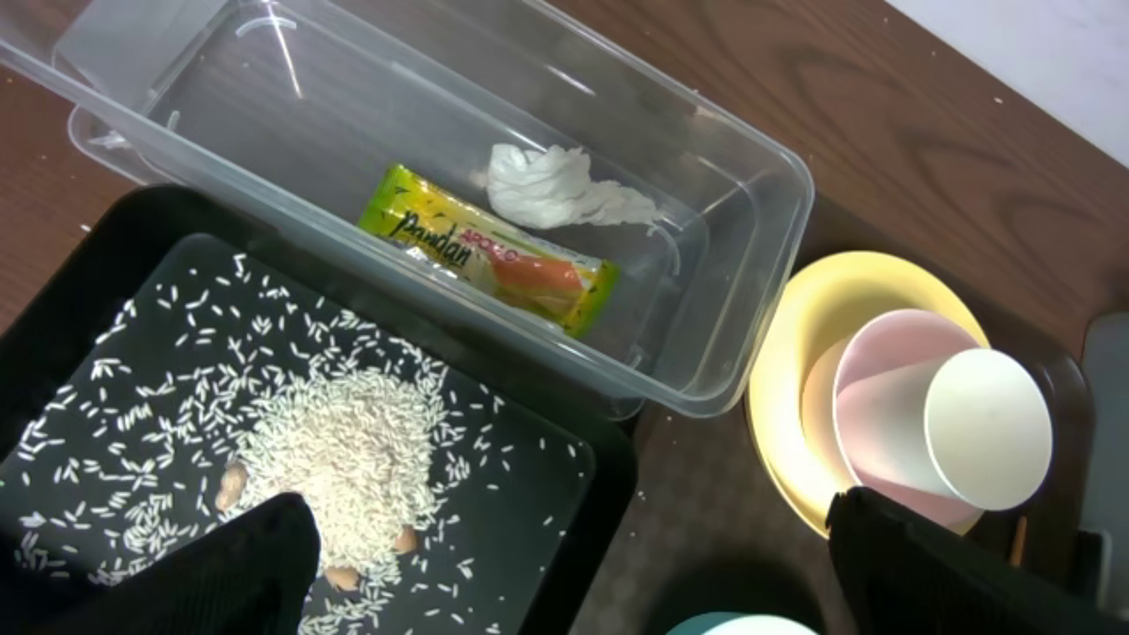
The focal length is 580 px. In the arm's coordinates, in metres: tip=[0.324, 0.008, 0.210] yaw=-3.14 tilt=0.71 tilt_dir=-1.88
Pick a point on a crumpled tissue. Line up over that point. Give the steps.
Crumpled tissue: at (556, 186)
Going straight down, the gripper lands at: (459, 466)
Gap right in the picture ~ 0.041 m
Gap up in the picture ~ 0.146 m
Picture right, in the arm's axes = (cos(yaw), sin(yaw)) = (cos(-3.14), sin(-3.14)) = (-1.000, -0.002)
Picture up, in the arm's axes = (-sin(yaw), cos(yaw)) = (0.002, -1.000)
Move = gap right * picture right + gap up * picture up = 0.041 * (-1.000, -0.002) + 0.146 * (0.002, -1.000) = (-0.041, -0.146) m
New position = tip + move = (0.324, 0.008) + (-0.041, -0.146) = (0.283, -0.138) m
Distance to move = sqrt((-0.041)**2 + (-0.146)**2) = 0.152 m
Already lined up (within 0.02 m)? 0.152 >= 0.02, so no
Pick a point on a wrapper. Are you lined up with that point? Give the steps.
Wrapper: at (485, 251)
Going straight down, the gripper lands at: (459, 466)
Gap right in the picture ~ 0.007 m
Gap up in the picture ~ 0.113 m
Picture right, in the arm's axes = (cos(yaw), sin(yaw)) = (cos(-3.14), sin(-3.14)) = (-1.000, -0.002)
Picture up, in the arm's axes = (-sin(yaw), cos(yaw)) = (0.002, -1.000)
Move = gap right * picture right + gap up * picture up = 0.007 * (-1.000, -0.002) + 0.113 * (0.002, -1.000) = (-0.007, -0.113) m
New position = tip + move = (0.324, 0.008) + (-0.007, -0.113) = (0.317, -0.105) m
Distance to move = sqrt((-0.007)**2 + (-0.113)**2) = 0.113 m
Lined up (within 0.02 m)? 0.113 >= 0.02, so no
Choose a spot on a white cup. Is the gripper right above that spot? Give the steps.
White cup: at (985, 424)
Going straight down, the gripper lands at: (459, 466)
Gap right in the picture ~ 0.250 m
Gap up in the picture ~ 0.024 m
Picture right, in the arm's axes = (cos(yaw), sin(yaw)) = (cos(-3.14), sin(-3.14)) = (-1.000, -0.002)
Picture up, in the arm's axes = (-sin(yaw), cos(yaw)) = (0.002, -1.000)
Move = gap right * picture right + gap up * picture up = 0.250 * (-1.000, -0.002) + 0.024 * (0.002, -1.000) = (-0.250, -0.025) m
New position = tip + move = (0.324, 0.008) + (-0.250, -0.025) = (0.074, -0.017) m
Distance to move = sqrt((-0.250)**2 + (-0.025)**2) = 0.251 m
Lined up (within 0.02 m)? 0.251 >= 0.02, so no
